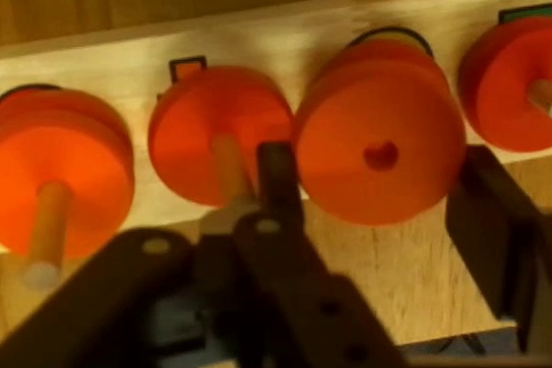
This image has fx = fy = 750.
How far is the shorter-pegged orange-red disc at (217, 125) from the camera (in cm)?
18.0
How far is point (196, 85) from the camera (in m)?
0.17
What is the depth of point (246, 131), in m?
0.18
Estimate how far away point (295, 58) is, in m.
0.18
